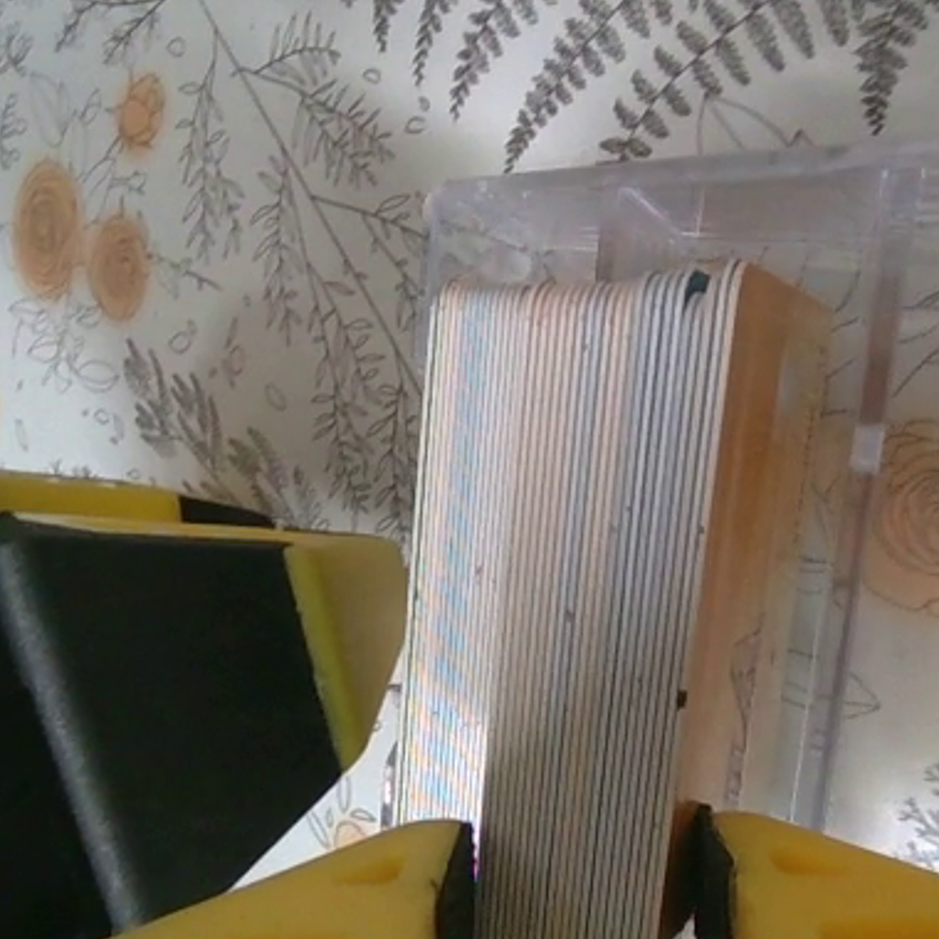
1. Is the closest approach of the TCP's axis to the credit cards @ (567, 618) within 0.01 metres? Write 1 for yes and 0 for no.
0
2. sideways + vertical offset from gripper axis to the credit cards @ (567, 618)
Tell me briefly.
Shift 0.002 metres left and 0.022 metres up.
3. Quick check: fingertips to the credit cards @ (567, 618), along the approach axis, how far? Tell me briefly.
Estimated 0.010 metres.
